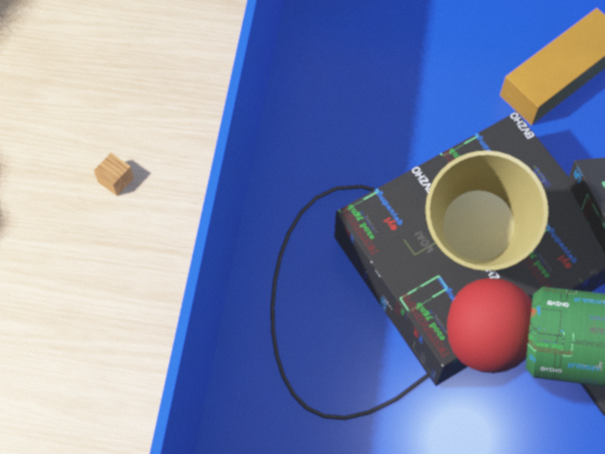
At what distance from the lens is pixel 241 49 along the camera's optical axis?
0.861 metres

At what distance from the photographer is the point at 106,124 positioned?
102.8 cm

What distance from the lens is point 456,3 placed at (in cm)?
108.2

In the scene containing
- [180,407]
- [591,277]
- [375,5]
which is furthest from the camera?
[375,5]

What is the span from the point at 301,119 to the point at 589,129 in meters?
0.268

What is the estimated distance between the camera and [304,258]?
96.8 cm

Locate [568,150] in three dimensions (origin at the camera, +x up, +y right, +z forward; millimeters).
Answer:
(70, 245, 1012)

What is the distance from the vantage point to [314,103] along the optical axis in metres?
1.034

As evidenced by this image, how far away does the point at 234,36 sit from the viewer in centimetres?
106.9

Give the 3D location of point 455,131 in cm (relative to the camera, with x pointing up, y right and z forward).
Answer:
(8.8, 14.2, 102.1)

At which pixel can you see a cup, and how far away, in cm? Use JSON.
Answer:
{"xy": [487, 210], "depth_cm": 90.3}

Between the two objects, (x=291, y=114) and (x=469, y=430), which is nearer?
(x=469, y=430)

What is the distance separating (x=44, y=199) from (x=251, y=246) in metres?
0.194

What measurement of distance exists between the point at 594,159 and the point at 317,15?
1.040ft

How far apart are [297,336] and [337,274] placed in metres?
0.066

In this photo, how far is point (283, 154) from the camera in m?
1.011

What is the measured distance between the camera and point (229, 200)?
88.7 centimetres

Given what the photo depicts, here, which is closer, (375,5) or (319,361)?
(319,361)
